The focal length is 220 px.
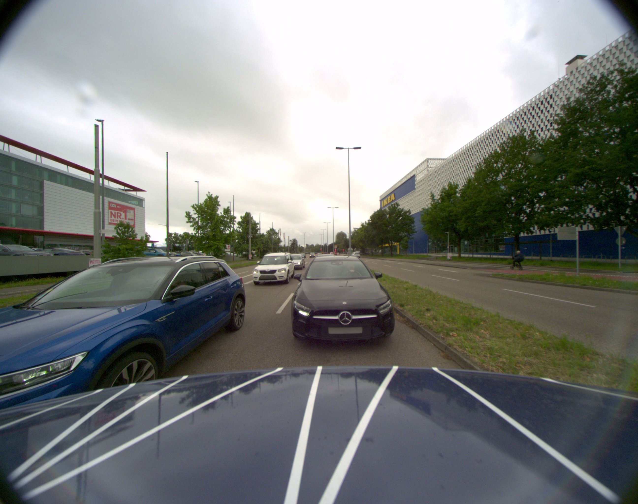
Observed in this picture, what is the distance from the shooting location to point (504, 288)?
10.1m

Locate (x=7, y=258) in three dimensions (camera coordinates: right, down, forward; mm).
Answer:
(-19827, 267, 14228)

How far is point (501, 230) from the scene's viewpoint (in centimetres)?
2871

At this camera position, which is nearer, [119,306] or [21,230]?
[119,306]

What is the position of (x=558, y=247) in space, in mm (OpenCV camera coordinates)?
(38320, -1096, 36110)

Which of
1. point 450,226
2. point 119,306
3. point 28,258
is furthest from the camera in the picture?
point 450,226

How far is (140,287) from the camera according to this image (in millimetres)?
3679

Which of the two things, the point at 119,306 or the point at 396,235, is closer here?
the point at 119,306

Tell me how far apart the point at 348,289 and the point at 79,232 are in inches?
3661

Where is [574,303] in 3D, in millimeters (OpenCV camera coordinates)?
(8140, 1556, 7178)

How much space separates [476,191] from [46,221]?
98845mm

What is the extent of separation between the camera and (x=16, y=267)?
14.6 meters

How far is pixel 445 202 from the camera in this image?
40.4 m

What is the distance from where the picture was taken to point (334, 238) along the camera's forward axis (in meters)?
52.7

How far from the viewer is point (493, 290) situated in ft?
30.9

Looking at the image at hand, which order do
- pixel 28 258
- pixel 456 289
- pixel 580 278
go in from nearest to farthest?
pixel 456 289 < pixel 580 278 < pixel 28 258

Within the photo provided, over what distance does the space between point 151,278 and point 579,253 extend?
167ft

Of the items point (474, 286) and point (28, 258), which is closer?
point (474, 286)

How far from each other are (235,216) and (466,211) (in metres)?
33.1

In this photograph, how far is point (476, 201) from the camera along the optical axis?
29.4m

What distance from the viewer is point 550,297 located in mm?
8060

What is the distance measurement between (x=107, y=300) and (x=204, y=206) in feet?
101

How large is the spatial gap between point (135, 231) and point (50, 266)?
224 inches
